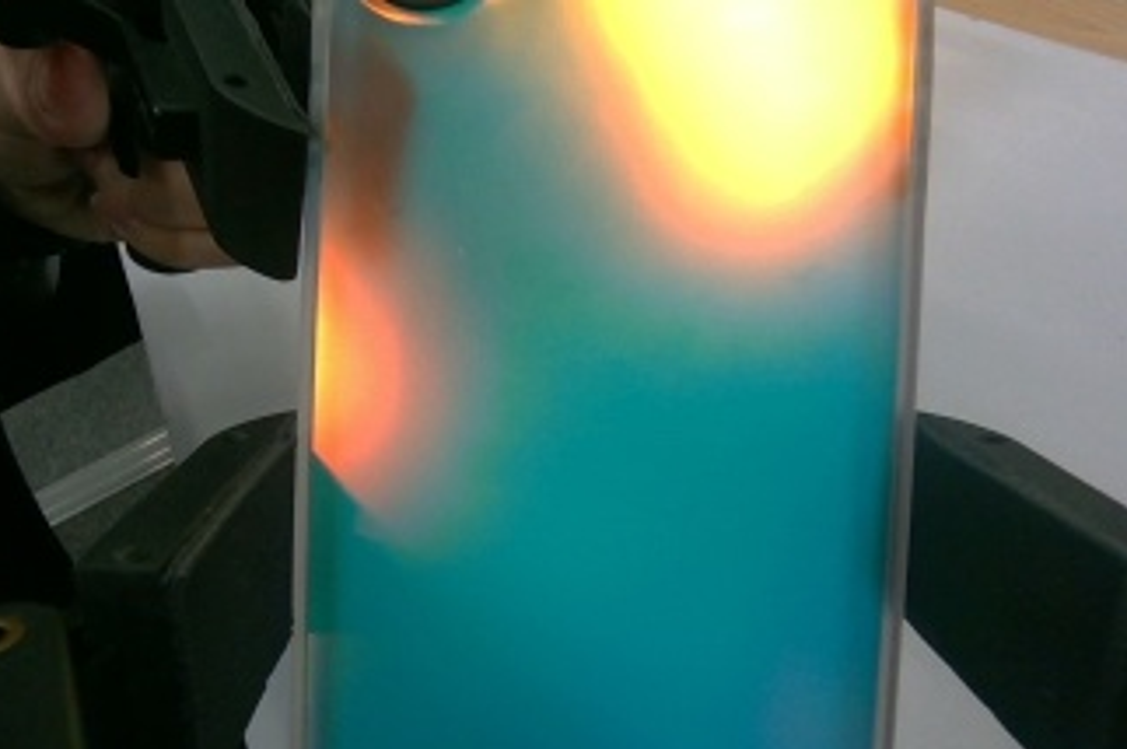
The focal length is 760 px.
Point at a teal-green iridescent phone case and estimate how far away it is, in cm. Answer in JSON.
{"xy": [607, 411], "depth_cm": 8.4}
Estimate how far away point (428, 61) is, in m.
0.09
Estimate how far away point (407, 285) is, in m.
0.09
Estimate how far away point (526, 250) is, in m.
0.09
